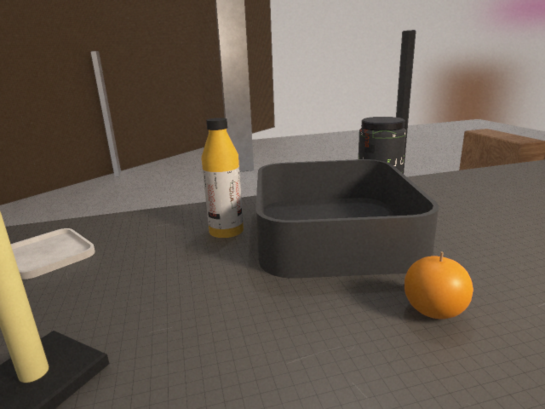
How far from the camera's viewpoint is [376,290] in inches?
17.90

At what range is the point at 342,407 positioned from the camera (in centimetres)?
30.6

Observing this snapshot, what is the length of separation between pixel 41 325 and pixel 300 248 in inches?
11.71

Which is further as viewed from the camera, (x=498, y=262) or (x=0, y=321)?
(x=498, y=262)

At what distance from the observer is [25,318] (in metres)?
0.309

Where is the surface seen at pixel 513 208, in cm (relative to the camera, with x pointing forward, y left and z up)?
(66.8, -41.5, -0.7)

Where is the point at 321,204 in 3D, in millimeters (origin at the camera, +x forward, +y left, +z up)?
(709, -89, -1)

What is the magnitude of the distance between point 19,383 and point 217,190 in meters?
0.330

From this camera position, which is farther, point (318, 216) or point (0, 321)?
point (318, 216)

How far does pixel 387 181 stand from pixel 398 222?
23.5cm

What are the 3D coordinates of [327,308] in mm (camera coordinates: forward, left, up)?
(425, -60, -114)

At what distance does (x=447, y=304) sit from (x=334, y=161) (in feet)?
1.259

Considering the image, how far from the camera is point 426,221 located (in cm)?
46.5

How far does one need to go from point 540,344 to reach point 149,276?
0.435 m

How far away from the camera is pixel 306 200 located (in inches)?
28.85

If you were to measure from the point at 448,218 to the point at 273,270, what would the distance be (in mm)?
329

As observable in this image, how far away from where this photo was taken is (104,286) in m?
0.484

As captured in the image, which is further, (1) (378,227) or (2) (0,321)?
(1) (378,227)

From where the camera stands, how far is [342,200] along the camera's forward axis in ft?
2.380

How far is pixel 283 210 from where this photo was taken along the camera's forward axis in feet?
2.273

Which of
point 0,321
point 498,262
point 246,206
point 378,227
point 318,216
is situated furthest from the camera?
point 246,206

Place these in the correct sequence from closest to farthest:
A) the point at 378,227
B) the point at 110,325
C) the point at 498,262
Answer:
the point at 110,325, the point at 378,227, the point at 498,262

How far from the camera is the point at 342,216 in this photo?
2.145 feet
